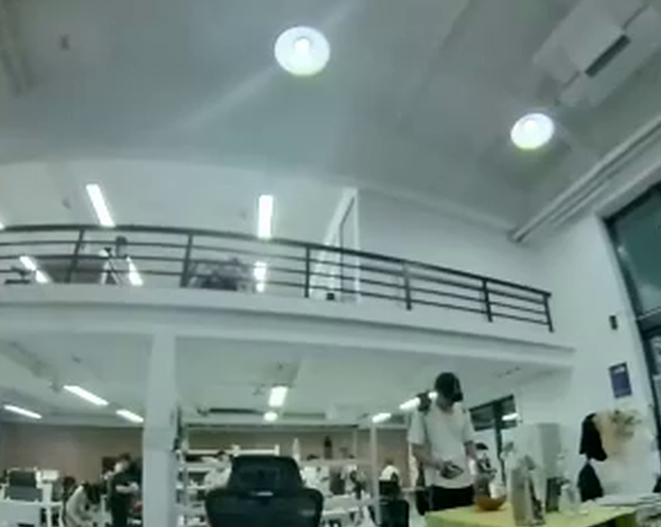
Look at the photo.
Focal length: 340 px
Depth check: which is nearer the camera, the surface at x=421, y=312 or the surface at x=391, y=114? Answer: The surface at x=421, y=312
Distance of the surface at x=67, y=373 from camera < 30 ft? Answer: Yes
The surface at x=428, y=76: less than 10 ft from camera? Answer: No
